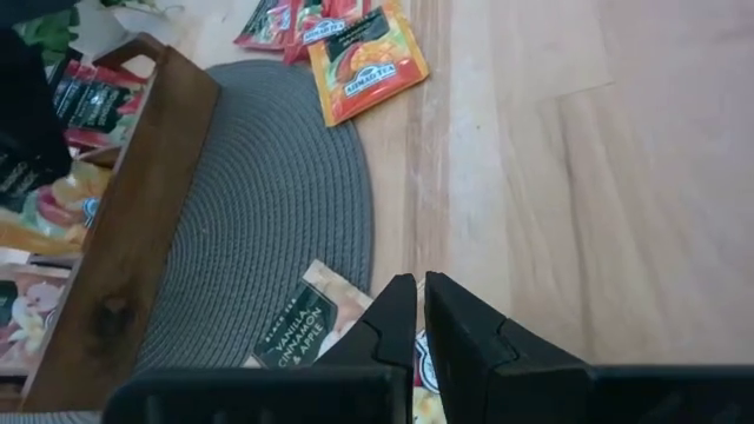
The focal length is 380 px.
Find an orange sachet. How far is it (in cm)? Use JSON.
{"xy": [368, 59], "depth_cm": 22.6}
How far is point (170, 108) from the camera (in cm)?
26.8
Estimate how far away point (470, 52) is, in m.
0.196
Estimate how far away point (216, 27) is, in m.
0.362
